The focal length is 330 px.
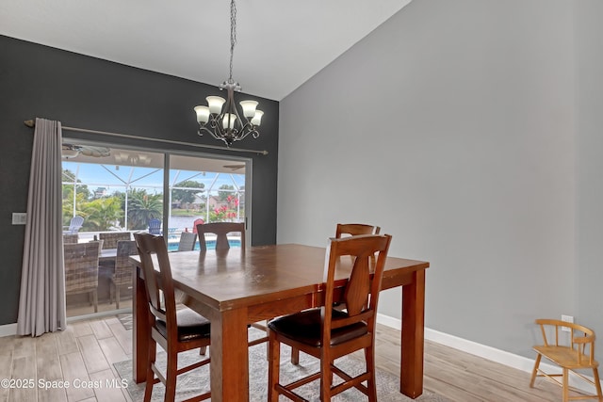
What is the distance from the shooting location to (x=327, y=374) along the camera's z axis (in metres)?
1.60

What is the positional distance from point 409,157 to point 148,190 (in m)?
3.01

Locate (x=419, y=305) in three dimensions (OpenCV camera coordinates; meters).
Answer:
(0.77, 0.68, 2.14)

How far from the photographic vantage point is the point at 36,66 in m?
3.25

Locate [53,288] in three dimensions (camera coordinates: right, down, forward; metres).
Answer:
(-2.41, 0.85, 3.18)

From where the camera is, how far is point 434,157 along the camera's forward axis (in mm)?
3107

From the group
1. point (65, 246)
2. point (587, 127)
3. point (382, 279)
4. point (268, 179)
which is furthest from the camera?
point (268, 179)

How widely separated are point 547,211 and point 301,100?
3.28 metres

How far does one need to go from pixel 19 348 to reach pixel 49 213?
1.20m

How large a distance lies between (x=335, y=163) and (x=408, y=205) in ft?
3.80

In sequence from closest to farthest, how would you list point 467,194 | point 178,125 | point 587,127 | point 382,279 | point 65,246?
point 382,279 → point 587,127 → point 467,194 → point 65,246 → point 178,125

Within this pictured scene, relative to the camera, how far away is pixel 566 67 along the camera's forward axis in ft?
7.67

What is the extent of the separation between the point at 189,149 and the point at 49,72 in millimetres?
1565

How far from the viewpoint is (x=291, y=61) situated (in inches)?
163

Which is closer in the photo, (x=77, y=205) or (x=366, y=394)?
(x=366, y=394)

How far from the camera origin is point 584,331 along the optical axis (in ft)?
6.94

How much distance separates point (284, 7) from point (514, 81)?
2171 mm

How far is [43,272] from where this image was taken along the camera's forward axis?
10.3ft

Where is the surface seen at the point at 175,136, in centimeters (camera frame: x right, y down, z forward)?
(-157, -81, 409)

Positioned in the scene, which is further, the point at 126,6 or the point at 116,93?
the point at 116,93

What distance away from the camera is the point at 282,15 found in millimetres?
3316

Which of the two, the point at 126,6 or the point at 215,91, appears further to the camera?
the point at 215,91

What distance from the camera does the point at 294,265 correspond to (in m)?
2.04
